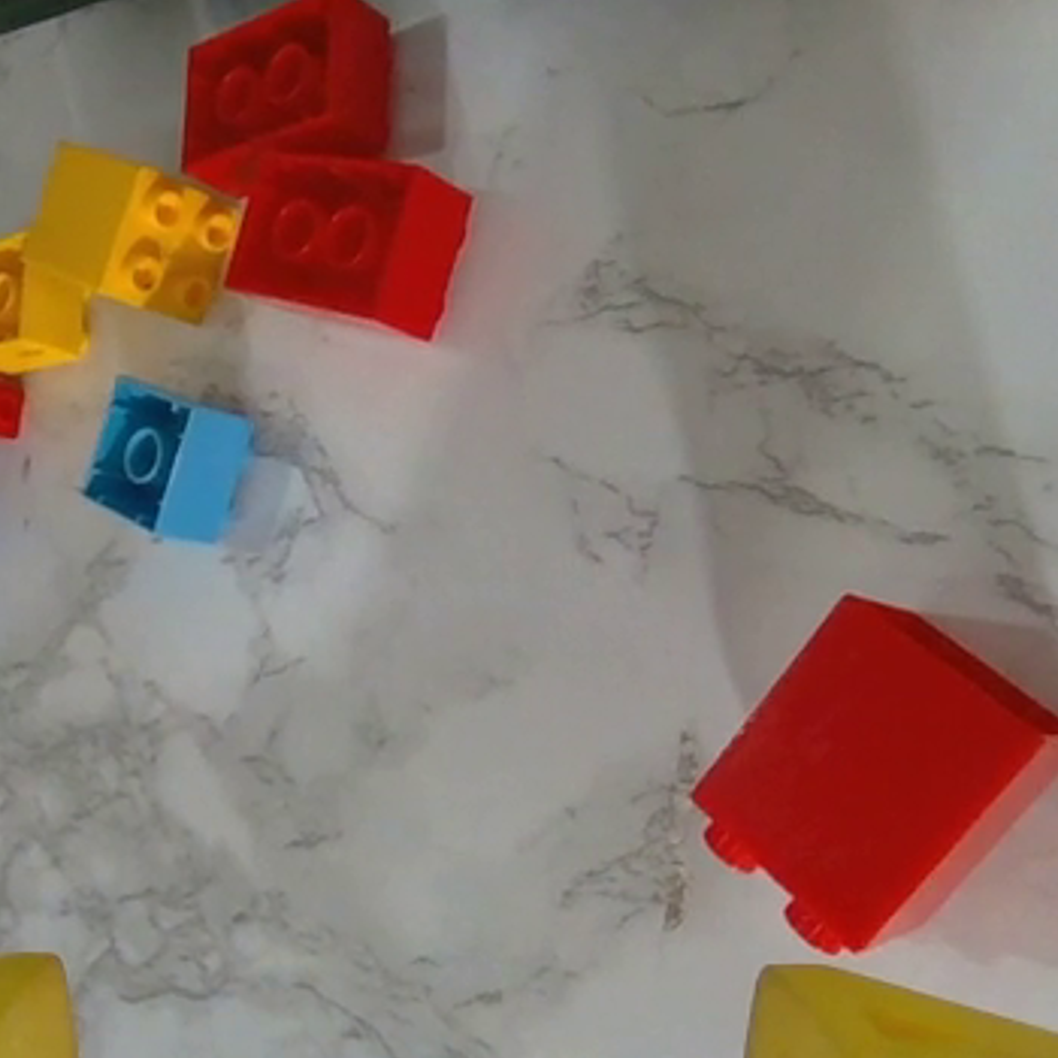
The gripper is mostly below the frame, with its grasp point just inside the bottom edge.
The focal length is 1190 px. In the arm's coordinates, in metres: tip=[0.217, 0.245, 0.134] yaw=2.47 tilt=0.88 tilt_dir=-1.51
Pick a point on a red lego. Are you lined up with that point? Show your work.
Red lego: pixel (300, 77)
Spot straight below the gripper: (826, 924)
Gap right in the picture ≈ -0.106 m
Gap up in the picture ≈ 0.170 m
Picture right, in the arm's axes = (cos(yaw), sin(yaw)) = (cos(2.47), sin(2.47)) = (-0.783, 0.622)
Picture up, in the arm's axes = (-sin(yaw), cos(yaw)) = (-0.622, -0.783)
Move = gap right * picture right + gap up * picture up = -0.106 * (-0.783, 0.622) + 0.170 * (-0.622, -0.783) = (-0.023, -0.199) m
New position = tip + move = (0.217, 0.245) + (-0.023, -0.199) = (0.194, 0.046) m
Distance to move = sqrt((-0.023)^2 + (-0.199)^2) = 0.200 m
Lined up (within 0.02 m)? 0.200 >= 0.02, so no
